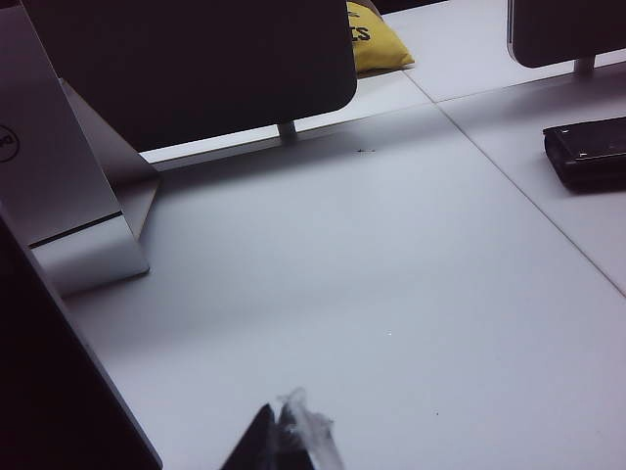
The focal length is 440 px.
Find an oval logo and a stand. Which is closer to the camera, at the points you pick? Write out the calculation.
Oval logo: at (8, 142), depth ≈ 31.3 cm
Stand: at (96, 257), depth ≈ 37.3 cm
Comparison: 31.3 < 37.3
Answer: oval logo
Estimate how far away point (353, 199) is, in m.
0.436
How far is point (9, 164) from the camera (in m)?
0.320
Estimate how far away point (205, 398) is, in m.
0.270
